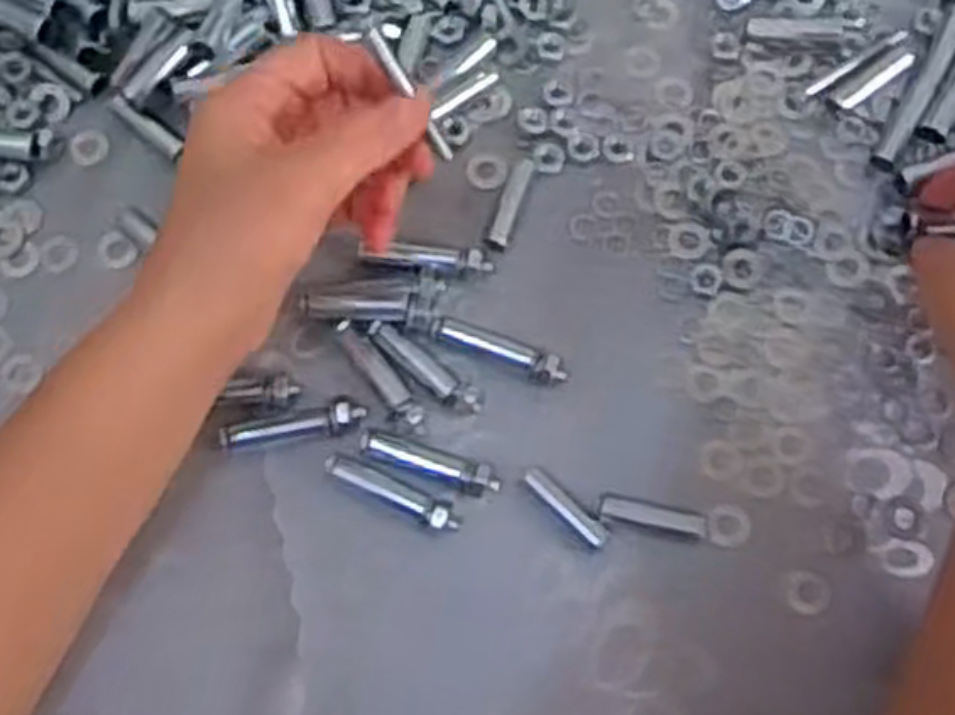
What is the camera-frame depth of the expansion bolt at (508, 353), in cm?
46.8
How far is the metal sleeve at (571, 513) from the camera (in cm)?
44.9
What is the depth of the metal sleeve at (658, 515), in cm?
45.0
